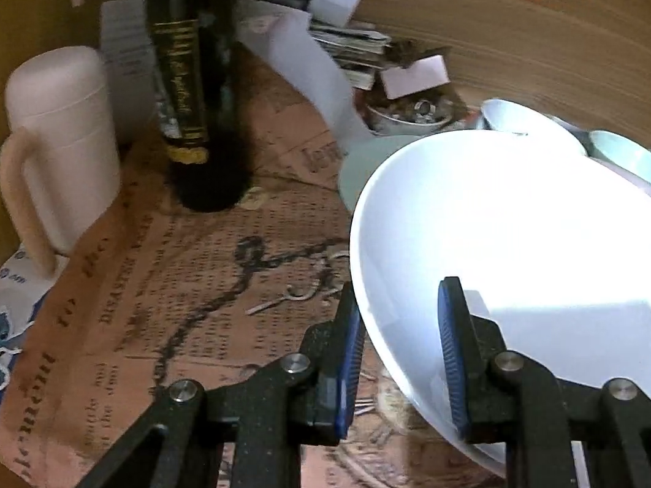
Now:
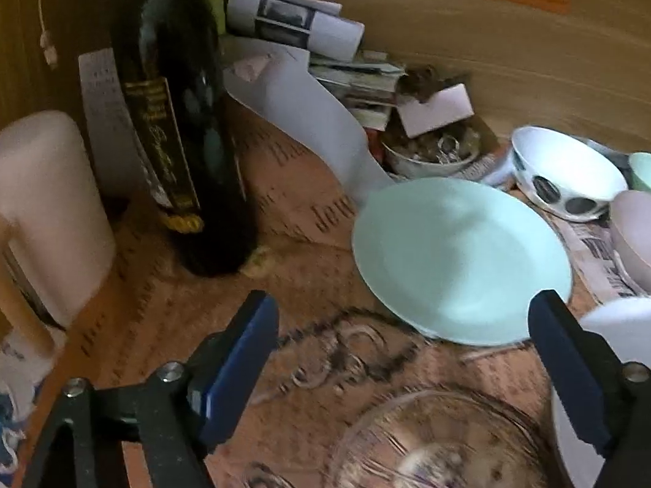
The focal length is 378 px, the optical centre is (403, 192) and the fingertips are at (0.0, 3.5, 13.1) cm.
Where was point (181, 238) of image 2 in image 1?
[184, 169]
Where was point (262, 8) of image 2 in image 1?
out of view
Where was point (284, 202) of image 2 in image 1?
[278, 145]
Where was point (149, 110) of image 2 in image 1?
[175, 47]
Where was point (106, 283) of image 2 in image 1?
[110, 211]
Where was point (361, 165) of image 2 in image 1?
[348, 118]
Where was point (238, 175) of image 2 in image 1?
[239, 119]
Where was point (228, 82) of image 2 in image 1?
[241, 33]
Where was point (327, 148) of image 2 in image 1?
[321, 99]
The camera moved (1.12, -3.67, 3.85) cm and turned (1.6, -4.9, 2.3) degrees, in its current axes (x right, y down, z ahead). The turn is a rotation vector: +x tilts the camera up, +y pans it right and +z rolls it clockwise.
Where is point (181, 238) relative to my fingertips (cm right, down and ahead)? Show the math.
Same point in image 1: (184, 169)
Lens distortion: too large to triangulate
Estimated depth ≈ 24.2 cm
Right of the camera ≈ -16.3 cm
Down from the camera ≈ 3.3 cm
From the fingertips = (right, down, depth) - fingertips = (-16.3, 3.3, 24.2) - (0.0, 3.5, 13.1) = (-16.3, -0.2, 11.1) cm
Between the fingers? no
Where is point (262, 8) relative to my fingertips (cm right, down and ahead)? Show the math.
Same point in image 1: out of view, so can't triangulate
Estimated depth ≈ 25.1 cm
Right of the camera ≈ -10.9 cm
Down from the camera ≈ -14.2 cm
From the fingertips = (right, down, depth) - fingertips = (-10.9, -14.2, 25.1) - (0.0, 3.5, 13.1) = (-10.9, -17.7, 12.0) cm
Between the fingers? no
